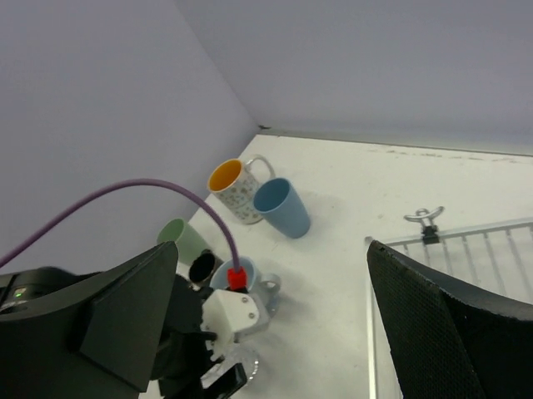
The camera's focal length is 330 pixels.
If the robot turned its wrist camera as little as possible so that the dish rack near column 485, row 255 just slipped out of view, would it turn left or right?
(A) left
(B) right
Answer: A
If I add a logo on one half, which half makes it overlap the pale green cup near column 178, row 232, right or left?
(A) right
(B) left
Answer: B
If this photo were printed on thin paper and viewed through the back against a light, would the light blue cup near column 287, row 209 appear to the left or right of the pale green cup near column 178, row 232?
(A) right
(B) left
Answer: B
Which direction of camera yaw, right or left, would bring the dish rack near column 485, row 255 closer to the middle of the image?
(A) right
(B) left
Answer: A
